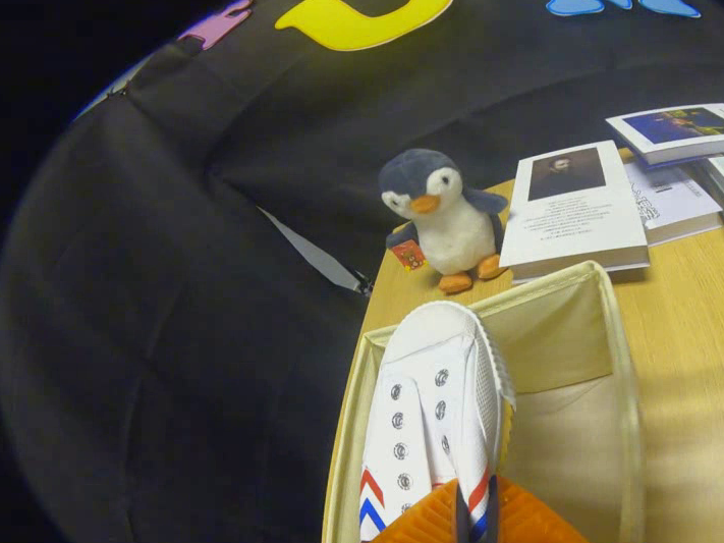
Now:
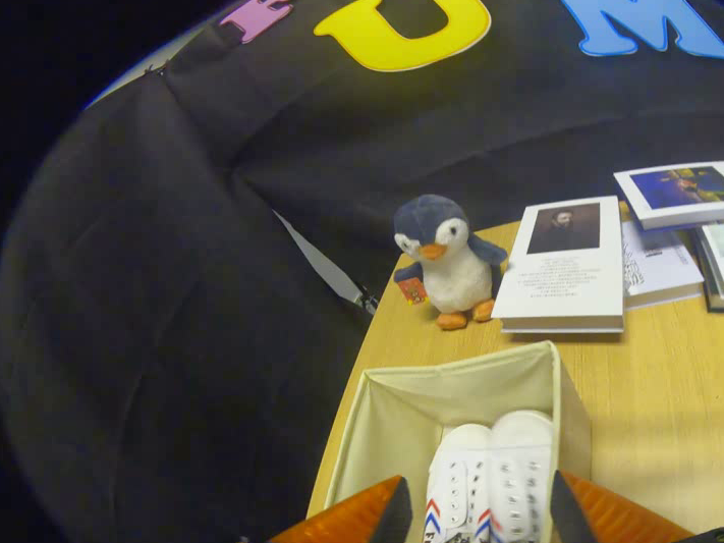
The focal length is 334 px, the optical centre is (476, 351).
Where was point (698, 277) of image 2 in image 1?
[715, 207]
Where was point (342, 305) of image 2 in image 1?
[338, 292]
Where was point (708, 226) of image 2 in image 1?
[714, 158]
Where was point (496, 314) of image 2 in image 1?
[505, 263]
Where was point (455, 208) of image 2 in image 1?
[444, 158]
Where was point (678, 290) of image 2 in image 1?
[697, 222]
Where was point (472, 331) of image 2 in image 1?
[480, 291]
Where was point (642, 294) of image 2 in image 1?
[660, 228]
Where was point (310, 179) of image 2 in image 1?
[288, 167]
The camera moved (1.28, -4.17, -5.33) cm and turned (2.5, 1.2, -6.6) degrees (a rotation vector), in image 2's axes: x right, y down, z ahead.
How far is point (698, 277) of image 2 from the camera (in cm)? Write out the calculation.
In image 1: (715, 207)
Lens distortion: too large to triangulate
Estimated depth ≈ 36.0 cm
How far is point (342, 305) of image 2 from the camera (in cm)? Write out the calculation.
In image 1: (338, 292)
Lens distortion: too large to triangulate
Estimated depth ≈ 103.7 cm
